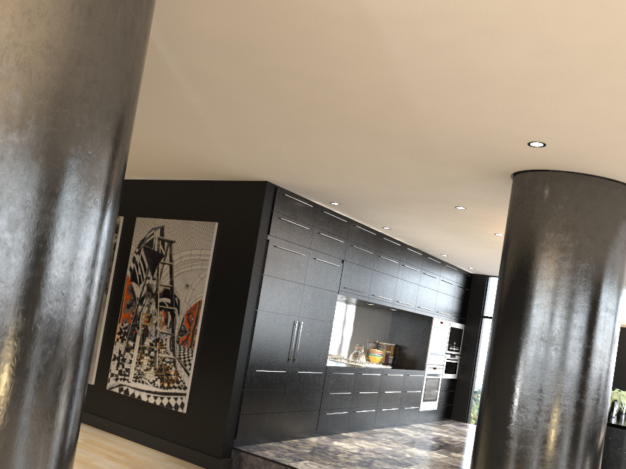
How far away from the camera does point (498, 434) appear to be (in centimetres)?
396

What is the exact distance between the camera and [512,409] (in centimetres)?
395

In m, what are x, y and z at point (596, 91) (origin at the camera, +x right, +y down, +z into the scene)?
(1.27, -0.64, 2.89)

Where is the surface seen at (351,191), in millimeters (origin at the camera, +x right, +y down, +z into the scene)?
(351, -387, 5777)

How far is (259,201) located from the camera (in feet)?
19.3

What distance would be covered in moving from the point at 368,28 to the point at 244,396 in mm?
3984

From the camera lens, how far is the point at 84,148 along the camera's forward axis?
1.13m

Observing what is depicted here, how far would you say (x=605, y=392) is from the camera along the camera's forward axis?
4057mm

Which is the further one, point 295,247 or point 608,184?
point 295,247

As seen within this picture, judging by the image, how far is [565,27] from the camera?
239 centimetres

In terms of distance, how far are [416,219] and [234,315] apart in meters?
2.20

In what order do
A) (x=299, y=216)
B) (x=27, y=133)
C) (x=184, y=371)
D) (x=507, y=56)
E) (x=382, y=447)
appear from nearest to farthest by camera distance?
(x=27, y=133) → (x=507, y=56) → (x=184, y=371) → (x=299, y=216) → (x=382, y=447)

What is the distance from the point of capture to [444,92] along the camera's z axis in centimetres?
317

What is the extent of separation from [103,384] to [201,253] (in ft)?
6.22

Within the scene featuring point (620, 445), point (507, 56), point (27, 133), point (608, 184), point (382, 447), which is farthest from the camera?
point (382, 447)

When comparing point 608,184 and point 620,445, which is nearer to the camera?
point 608,184

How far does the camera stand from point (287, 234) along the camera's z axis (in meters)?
6.16

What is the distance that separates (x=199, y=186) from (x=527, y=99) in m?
3.92

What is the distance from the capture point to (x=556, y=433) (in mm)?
3891

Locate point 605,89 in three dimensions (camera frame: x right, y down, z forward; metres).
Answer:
(1.29, -0.64, 2.84)

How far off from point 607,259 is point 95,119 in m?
3.76

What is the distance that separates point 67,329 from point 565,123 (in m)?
2.91

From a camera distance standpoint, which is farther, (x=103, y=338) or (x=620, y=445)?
(x=103, y=338)
